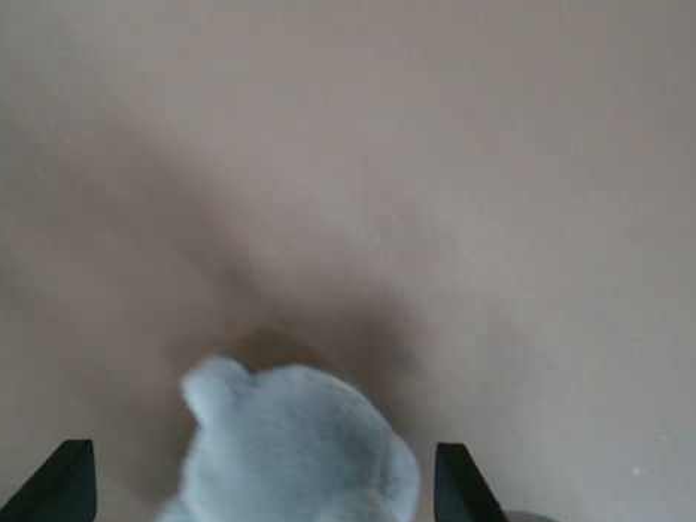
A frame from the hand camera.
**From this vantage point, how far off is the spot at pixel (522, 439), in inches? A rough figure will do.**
12 inches

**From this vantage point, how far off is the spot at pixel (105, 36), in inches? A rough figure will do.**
8 inches

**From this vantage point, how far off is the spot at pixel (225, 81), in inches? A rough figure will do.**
9 inches

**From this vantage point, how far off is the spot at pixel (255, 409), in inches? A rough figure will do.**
8 inches

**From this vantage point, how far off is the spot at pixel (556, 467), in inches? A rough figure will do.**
12 inches

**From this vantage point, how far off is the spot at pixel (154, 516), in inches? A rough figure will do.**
10 inches

